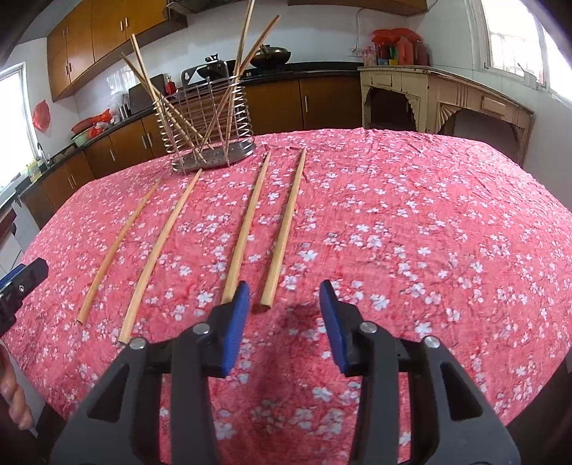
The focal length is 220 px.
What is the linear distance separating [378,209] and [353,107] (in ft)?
4.47

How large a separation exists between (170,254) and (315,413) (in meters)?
0.17

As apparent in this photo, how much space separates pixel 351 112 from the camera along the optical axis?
125.0 centimetres

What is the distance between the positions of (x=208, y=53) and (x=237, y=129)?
5.903 ft

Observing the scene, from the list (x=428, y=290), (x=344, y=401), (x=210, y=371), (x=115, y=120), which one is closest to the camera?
(x=210, y=371)

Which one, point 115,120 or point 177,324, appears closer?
point 177,324

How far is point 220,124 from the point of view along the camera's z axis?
0.28 m

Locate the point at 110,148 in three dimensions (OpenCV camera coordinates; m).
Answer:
(-1.406, -0.683, 1.251)

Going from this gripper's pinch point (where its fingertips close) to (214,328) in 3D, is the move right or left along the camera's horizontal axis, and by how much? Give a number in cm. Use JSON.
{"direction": "left", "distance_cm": 2.9}

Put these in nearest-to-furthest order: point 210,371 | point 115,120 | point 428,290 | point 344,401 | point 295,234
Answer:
point 210,371, point 344,401, point 428,290, point 295,234, point 115,120

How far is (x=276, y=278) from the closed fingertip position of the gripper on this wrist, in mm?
15

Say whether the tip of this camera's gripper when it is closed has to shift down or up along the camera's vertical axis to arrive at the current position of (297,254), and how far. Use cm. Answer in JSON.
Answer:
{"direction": "up", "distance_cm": 2.1}

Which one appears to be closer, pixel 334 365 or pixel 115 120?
pixel 334 365

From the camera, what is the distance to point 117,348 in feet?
0.34

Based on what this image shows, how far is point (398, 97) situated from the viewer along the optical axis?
3.707 ft

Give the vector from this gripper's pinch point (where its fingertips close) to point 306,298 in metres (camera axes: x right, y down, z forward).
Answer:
(0.012, 0.004, 0.002)

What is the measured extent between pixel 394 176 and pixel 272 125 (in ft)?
4.13

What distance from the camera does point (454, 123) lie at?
3.647 ft

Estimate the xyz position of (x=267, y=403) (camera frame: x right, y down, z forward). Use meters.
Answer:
(-0.009, 0.085, 0.085)

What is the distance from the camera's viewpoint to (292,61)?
1.42 m

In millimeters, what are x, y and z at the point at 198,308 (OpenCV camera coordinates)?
(-57, 50, 132)

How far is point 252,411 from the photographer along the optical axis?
3.24 inches

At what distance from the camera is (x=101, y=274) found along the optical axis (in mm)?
157

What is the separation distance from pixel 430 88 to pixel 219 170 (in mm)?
713

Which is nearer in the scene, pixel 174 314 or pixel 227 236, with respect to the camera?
pixel 174 314

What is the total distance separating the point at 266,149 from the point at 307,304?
27.8cm

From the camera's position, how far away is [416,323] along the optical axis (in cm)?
10.6
